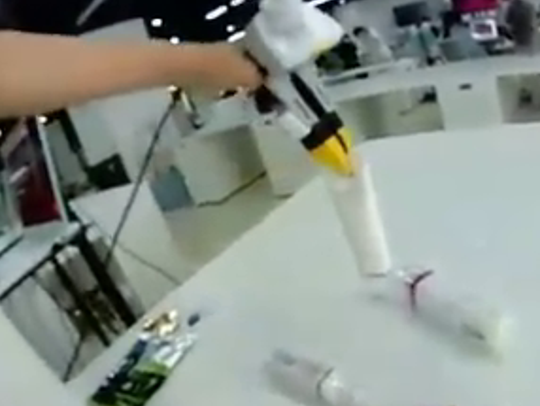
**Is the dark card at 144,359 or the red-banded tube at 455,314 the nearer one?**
That's the red-banded tube.

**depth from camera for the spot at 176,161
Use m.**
That's 4.043 metres.

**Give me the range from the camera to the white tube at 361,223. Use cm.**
Looks like 44.0 centimetres.

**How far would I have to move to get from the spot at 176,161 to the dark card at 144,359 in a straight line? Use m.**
They're about 3.669 metres apart.

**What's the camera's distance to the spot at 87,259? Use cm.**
The depth is 87.9 centimetres.

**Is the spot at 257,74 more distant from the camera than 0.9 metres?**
no

